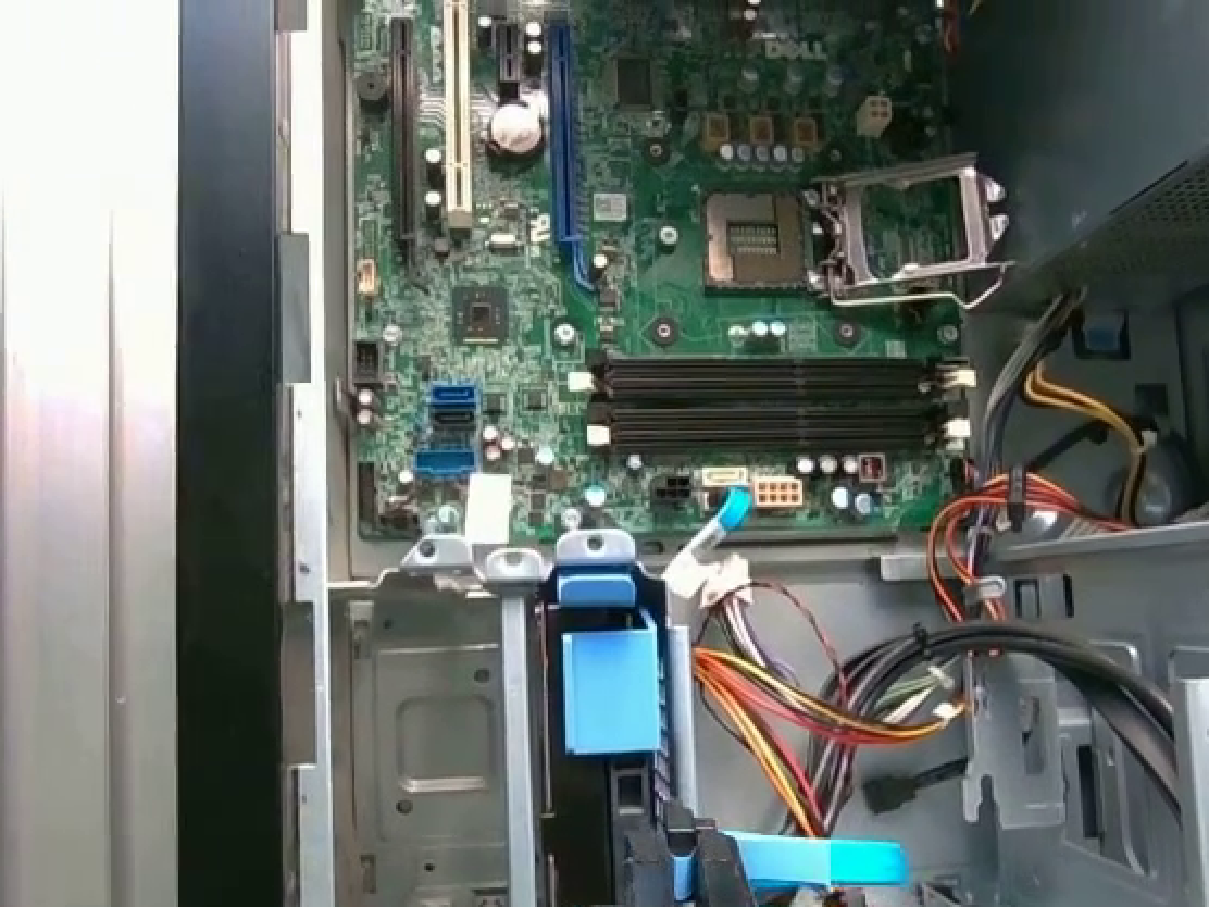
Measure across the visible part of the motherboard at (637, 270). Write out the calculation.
Real size ~ 22.5 cm
Endpoints: (355, 270), (936, 270)
Apparent size = 936 - 355 = 581 px
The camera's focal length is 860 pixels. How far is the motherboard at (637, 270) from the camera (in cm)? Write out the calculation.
Depth = focal length * real size / apparent size = 860 * 22.5 / 581 = 33.3 cm
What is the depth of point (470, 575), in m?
0.20
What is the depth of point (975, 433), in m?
0.36
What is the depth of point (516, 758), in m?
0.19
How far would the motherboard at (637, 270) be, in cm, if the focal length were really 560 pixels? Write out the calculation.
Depth = focal length * real size / apparent size = 560 * 22.5 / 581 = 21.7 cm
